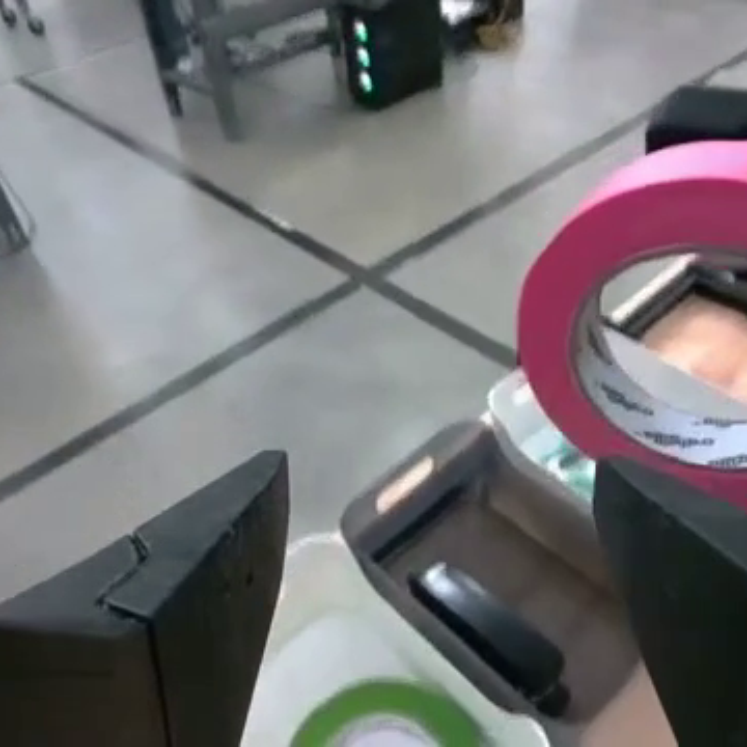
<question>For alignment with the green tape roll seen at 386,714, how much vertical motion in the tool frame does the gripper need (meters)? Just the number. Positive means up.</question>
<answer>-0.28</answer>
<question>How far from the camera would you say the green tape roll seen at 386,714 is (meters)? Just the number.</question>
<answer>0.41</answer>
